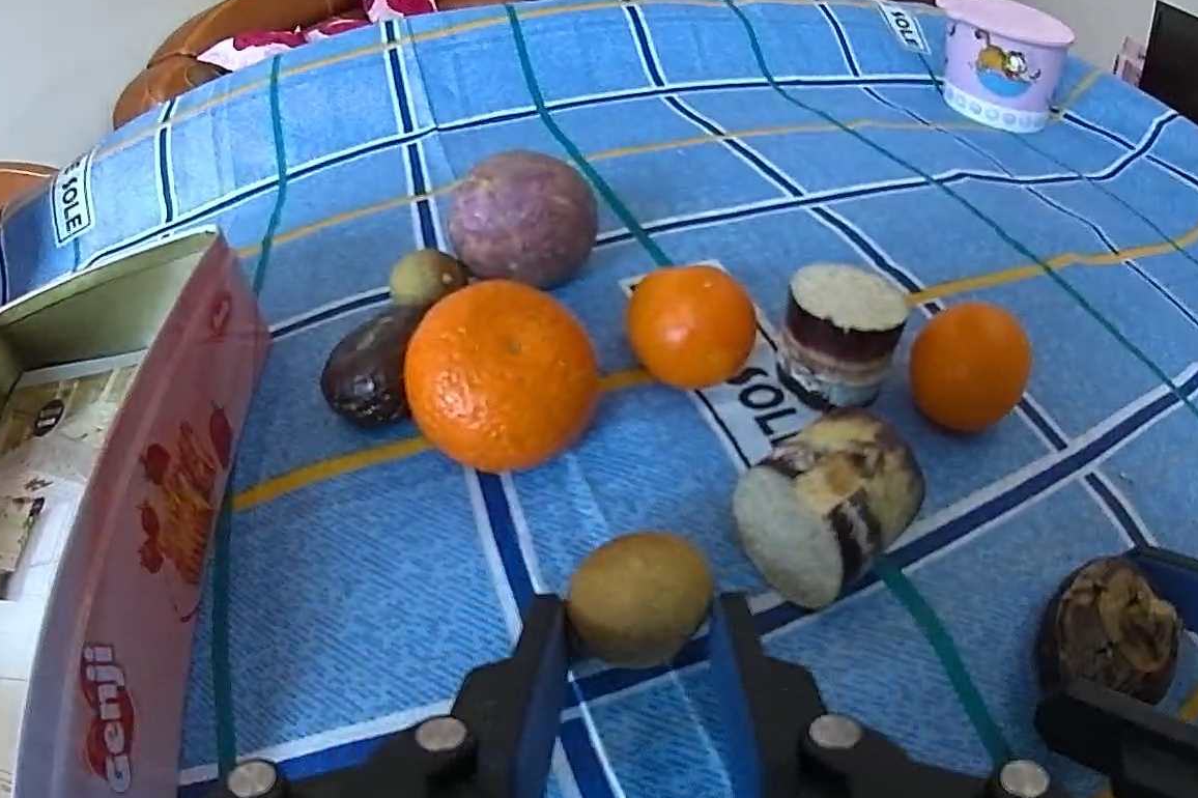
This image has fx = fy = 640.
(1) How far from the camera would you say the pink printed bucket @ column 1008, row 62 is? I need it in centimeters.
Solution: 31.5 cm.
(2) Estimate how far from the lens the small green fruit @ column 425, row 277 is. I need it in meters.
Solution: 0.185 m.
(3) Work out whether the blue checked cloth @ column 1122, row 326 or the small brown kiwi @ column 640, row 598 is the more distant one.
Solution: The blue checked cloth.
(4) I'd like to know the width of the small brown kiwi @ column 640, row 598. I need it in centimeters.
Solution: 2.7 cm.
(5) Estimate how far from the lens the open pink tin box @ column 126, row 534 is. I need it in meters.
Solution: 0.106 m.
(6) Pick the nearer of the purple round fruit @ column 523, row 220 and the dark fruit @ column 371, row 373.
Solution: The dark fruit.
